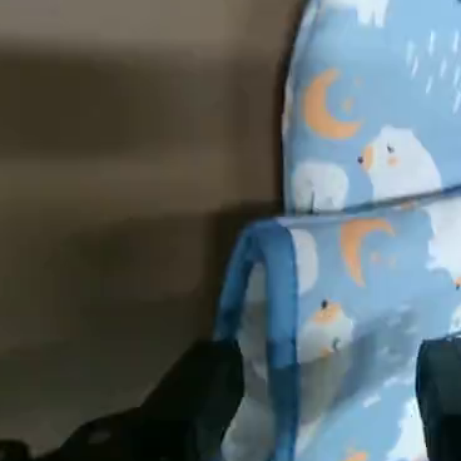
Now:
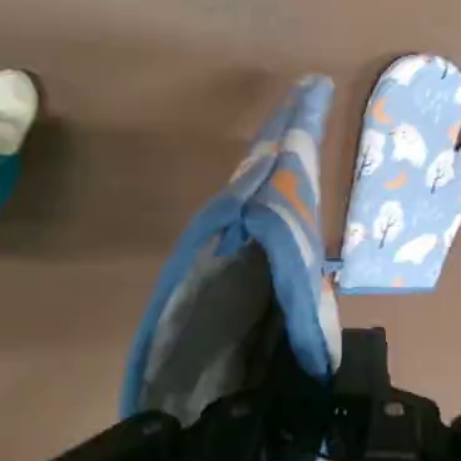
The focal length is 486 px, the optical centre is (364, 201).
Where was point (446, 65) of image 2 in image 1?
out of view
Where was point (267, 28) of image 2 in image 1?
out of view
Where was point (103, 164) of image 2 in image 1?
out of view
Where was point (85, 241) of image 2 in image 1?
out of view
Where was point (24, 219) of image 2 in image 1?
out of view
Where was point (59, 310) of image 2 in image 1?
out of view
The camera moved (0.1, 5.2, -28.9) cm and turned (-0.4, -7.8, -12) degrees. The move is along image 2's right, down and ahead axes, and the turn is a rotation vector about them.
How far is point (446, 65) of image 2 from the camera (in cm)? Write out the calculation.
Match in image 1: out of view, so can't triangulate
Depth by eye: about 46.1 cm
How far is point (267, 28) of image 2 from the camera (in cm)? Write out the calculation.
Match in image 1: out of view, so can't triangulate
Depth by eye: about 40.8 cm
